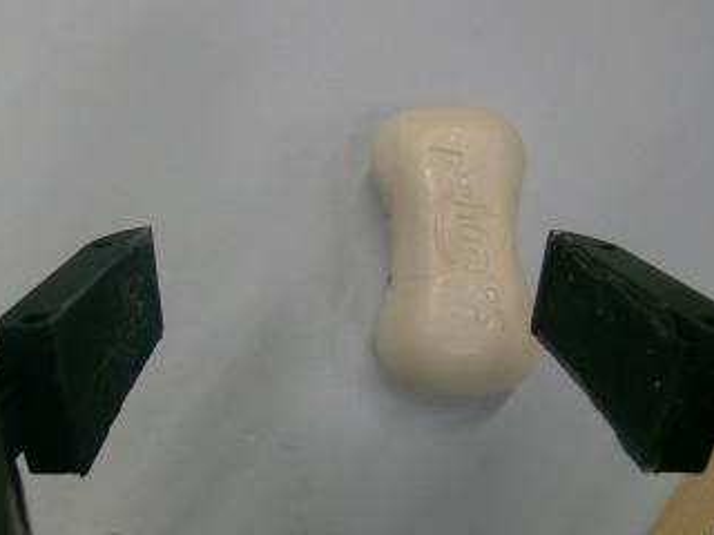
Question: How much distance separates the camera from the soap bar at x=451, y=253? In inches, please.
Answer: about 5.8 in

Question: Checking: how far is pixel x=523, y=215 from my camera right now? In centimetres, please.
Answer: about 18.6 cm

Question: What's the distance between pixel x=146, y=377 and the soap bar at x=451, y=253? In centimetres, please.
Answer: about 10.9 cm

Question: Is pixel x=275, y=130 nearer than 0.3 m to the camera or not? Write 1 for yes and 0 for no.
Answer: 1

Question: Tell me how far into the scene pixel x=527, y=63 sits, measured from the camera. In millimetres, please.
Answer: about 199 mm

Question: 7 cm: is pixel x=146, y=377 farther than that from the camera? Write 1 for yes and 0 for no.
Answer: 1

